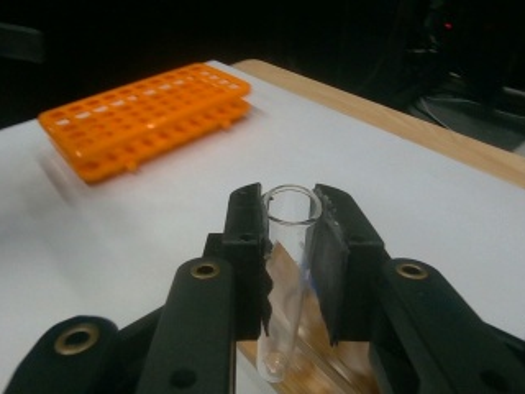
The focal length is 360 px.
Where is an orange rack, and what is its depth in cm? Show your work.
Pixel: (110, 130)
Opposite edges: (59, 150), (247, 89)
Size in pixels = √((247 - 59)² + (150 - 89)²) = 198 px
True size ≈ 23.4 cm
Distance from the camera = focal length × true size / size in pixels = 360 × 23.4 / 198 = 42.5 cm
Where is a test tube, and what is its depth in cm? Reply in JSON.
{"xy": [292, 202], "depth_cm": 10.1}
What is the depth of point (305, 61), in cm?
168.4
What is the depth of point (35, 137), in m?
0.480
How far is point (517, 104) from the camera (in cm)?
180.8
